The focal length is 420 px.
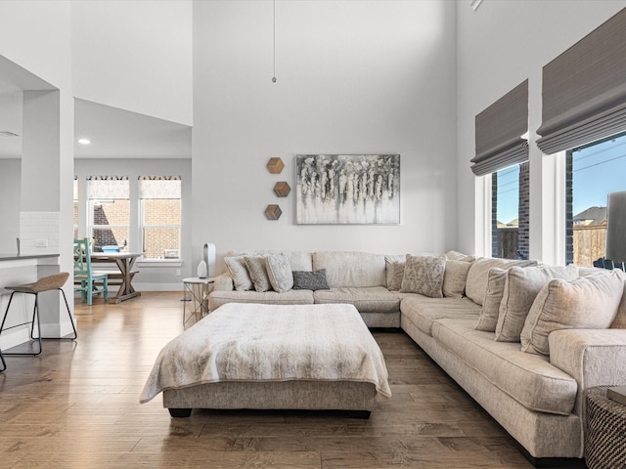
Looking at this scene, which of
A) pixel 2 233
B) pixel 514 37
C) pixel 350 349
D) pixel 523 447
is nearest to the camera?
pixel 523 447

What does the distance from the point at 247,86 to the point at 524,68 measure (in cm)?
336

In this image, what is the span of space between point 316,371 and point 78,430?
1.33m

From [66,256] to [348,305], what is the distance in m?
3.10

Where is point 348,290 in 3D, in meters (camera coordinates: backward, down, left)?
(-4.87, 0.65, -0.41)

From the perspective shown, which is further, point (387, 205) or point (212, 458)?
point (387, 205)

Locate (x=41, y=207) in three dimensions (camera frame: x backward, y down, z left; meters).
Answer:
(-4.38, -0.28, 2.81)

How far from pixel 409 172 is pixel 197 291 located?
3389mm

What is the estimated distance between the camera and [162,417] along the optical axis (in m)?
2.46

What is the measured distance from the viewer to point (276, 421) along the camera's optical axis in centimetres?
240

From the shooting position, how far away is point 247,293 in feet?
15.1

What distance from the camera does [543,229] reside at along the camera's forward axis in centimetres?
366

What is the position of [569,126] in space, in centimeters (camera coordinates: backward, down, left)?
(-316, -81, -192)

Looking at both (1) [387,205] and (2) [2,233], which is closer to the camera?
(1) [387,205]

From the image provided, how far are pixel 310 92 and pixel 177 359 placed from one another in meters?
4.28

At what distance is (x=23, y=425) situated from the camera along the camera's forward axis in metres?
2.35

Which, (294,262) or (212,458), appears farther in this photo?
(294,262)

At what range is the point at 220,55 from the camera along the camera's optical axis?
5676mm

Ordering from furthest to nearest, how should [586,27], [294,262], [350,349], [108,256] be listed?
[108,256]
[294,262]
[586,27]
[350,349]

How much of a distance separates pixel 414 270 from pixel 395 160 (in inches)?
66.5

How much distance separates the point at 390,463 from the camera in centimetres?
197

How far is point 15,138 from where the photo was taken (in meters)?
6.70

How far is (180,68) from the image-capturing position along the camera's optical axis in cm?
550
